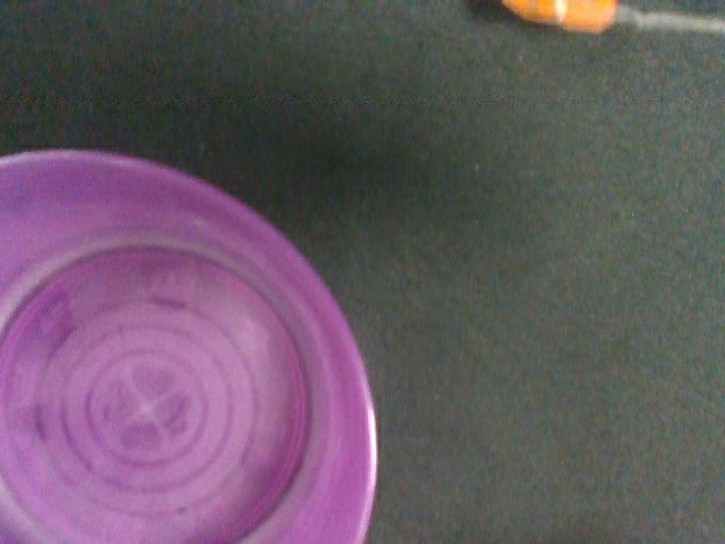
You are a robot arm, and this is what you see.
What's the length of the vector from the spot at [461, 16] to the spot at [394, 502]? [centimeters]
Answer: ~12.8 centimeters
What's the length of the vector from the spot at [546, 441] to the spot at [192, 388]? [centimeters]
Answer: ~9.4 centimeters
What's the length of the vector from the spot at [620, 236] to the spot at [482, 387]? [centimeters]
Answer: ~5.3 centimeters
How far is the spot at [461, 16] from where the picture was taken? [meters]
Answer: ~0.181 meters
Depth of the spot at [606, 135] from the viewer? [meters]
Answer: ~0.180 meters
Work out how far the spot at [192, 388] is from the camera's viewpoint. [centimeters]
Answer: ~18.1 centimeters
